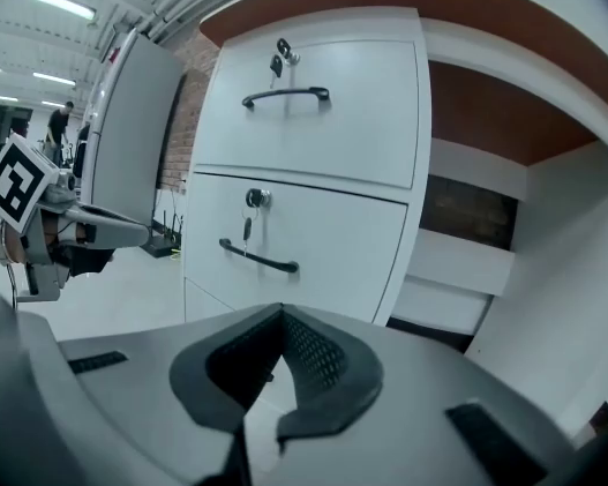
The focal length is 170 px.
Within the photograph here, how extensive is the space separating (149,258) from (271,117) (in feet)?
3.378

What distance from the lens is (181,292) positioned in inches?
11.42

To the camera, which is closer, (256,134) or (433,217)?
(256,134)

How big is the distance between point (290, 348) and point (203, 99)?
58.22 inches

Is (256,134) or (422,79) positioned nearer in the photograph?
(422,79)

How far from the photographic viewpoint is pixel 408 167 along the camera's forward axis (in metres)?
0.139

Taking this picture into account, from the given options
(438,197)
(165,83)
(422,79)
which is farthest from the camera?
(165,83)

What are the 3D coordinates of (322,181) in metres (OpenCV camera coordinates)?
(0.019, -0.062, 0.170)

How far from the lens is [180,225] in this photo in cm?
99.4

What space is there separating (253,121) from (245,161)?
2.10 inches

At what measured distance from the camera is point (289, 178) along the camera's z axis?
0.593ft

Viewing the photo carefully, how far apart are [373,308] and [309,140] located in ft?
0.613

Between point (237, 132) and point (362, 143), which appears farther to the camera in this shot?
point (237, 132)

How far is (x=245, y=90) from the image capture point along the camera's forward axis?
17.9 cm

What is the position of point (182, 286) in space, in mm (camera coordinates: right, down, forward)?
(-226, 90, 284)

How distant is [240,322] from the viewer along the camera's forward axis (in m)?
0.084

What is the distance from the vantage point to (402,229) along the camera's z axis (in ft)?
0.499

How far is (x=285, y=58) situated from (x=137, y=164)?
1459mm

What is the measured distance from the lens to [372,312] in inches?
6.82

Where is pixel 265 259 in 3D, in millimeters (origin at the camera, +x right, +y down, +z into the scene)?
(-42, 18, 190)

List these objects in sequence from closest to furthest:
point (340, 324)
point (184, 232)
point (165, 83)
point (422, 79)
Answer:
point (340, 324) → point (422, 79) → point (184, 232) → point (165, 83)

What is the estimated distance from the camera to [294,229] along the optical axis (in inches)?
7.41

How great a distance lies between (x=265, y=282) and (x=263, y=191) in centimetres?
11.1
